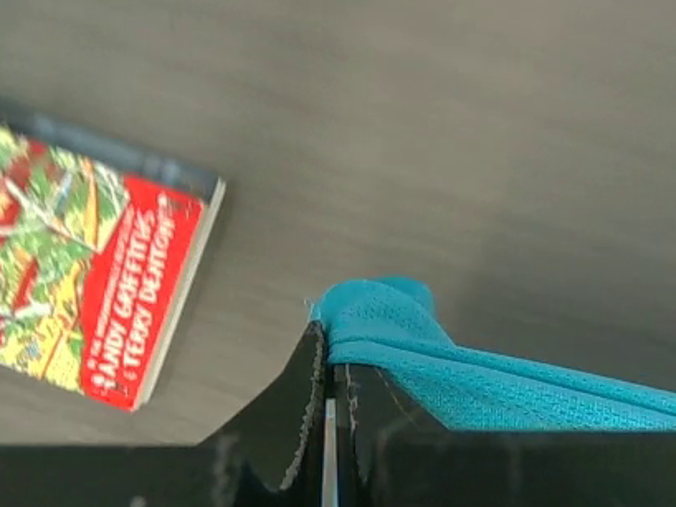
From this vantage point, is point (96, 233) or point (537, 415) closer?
point (537, 415)

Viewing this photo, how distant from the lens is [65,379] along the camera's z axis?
1.225 ft

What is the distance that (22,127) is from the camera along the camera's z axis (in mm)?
385

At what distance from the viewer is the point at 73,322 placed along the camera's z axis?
375mm

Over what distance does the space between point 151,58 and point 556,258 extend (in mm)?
288

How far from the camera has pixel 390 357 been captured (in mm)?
125

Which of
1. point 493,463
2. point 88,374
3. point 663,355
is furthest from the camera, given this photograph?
point 663,355

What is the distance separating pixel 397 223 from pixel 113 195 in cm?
17.1

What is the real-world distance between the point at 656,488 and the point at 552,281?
393 mm

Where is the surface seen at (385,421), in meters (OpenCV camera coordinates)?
(0.007, 0.024, 0.093)

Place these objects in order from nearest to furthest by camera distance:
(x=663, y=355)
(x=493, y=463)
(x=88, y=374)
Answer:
(x=493, y=463), (x=88, y=374), (x=663, y=355)

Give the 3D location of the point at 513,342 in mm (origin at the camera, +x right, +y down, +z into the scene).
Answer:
(110, 56, 404)

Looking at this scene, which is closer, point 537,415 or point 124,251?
point 537,415

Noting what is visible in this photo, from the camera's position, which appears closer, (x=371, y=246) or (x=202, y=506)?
(x=202, y=506)

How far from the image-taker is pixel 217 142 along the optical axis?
415 millimetres

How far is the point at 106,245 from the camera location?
37.5 cm

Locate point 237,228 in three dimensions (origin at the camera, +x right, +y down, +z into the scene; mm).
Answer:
(-64, -15, 411)

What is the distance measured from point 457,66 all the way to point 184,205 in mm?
193

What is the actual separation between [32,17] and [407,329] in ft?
1.28

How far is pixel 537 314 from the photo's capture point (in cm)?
40.5

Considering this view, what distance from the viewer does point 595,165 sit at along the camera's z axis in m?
0.41

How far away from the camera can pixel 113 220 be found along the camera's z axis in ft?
1.23

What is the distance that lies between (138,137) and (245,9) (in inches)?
4.25
